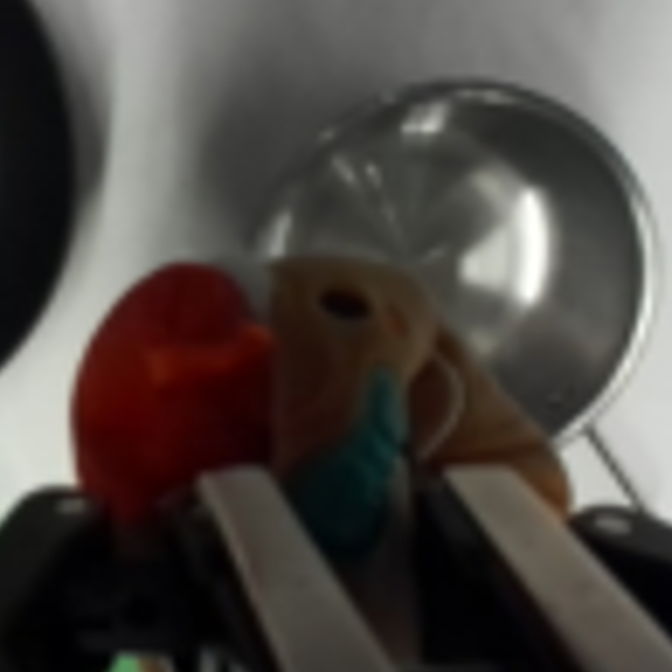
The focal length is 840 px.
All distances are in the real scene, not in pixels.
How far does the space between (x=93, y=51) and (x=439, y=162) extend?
125 millimetres

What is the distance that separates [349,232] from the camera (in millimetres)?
295

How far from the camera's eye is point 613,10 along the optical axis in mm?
310

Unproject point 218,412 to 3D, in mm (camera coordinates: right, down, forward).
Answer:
(-18, 12, 130)

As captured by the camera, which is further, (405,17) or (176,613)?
(405,17)

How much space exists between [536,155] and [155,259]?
5.24 inches

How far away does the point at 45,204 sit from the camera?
0.259 meters

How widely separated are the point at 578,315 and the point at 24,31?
19.9cm

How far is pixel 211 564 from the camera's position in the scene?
99 millimetres

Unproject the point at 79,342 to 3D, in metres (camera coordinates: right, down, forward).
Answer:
(-0.097, 0.003, 0.307)

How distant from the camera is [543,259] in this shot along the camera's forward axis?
1.009 ft

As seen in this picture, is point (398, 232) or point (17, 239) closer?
point (17, 239)

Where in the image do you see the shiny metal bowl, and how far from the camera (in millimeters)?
(474, 225), 307 millimeters

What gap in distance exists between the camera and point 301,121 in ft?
0.986

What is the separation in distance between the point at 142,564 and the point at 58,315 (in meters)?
0.217

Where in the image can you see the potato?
(301,342)

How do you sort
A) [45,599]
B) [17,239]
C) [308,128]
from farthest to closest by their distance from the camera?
[308,128] → [17,239] → [45,599]

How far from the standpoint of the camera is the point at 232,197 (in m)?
0.303

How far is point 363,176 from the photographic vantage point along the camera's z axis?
291 millimetres
